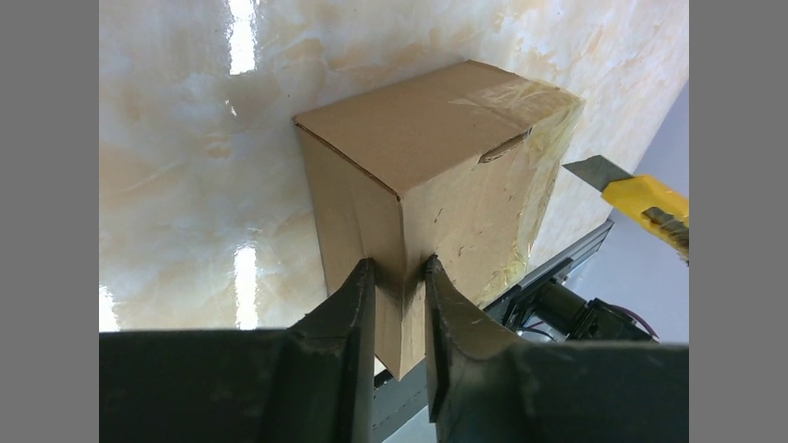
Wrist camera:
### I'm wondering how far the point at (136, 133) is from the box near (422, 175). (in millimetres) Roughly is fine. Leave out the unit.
82

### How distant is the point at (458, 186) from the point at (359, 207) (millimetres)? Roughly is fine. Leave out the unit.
33

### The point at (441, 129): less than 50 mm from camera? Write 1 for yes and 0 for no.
0

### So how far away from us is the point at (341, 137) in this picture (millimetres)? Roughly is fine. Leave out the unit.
119

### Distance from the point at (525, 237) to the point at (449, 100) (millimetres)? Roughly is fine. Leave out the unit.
88

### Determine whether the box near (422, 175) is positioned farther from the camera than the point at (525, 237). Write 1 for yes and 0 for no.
0

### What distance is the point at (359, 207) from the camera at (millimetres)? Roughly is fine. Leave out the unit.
120

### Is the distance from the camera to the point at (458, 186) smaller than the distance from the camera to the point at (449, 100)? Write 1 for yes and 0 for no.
1

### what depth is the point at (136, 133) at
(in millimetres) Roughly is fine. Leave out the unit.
101

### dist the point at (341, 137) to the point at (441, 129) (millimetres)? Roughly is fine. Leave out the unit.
34

